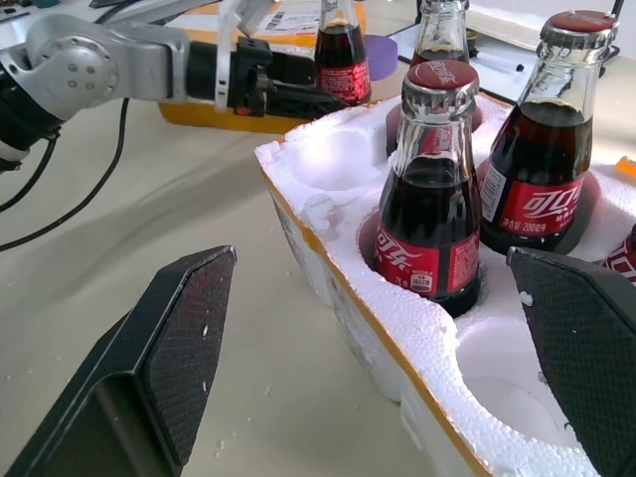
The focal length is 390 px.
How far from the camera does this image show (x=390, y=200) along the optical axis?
7.08 inches

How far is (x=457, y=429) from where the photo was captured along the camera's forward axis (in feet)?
0.45

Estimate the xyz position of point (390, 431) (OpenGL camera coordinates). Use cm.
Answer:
(4.4, -11.2, -22.4)

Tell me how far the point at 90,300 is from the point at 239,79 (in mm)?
222

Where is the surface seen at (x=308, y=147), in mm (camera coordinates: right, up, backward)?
(-4, 65, -282)

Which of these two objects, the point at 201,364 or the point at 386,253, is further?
the point at 386,253

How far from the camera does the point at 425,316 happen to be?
6.74 inches

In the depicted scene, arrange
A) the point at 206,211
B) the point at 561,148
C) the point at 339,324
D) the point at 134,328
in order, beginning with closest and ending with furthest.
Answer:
the point at 134,328 < the point at 561,148 < the point at 339,324 < the point at 206,211

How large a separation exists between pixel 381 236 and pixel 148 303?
141 mm

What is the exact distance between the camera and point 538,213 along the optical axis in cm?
20.5

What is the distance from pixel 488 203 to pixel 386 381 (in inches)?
4.53

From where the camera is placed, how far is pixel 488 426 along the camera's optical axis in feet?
0.45

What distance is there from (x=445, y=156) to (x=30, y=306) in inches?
13.96

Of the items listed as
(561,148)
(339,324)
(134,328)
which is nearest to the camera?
(134,328)

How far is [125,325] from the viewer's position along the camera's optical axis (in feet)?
0.21

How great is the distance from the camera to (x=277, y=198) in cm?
25.6

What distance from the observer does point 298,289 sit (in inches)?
11.99

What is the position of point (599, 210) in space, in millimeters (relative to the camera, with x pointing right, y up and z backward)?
(154, 15, -208)

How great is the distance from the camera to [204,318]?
0.08 meters

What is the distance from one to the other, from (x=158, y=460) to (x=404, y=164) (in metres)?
0.14

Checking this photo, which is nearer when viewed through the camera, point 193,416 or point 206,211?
point 193,416

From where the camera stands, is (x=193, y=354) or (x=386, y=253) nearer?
(x=193, y=354)
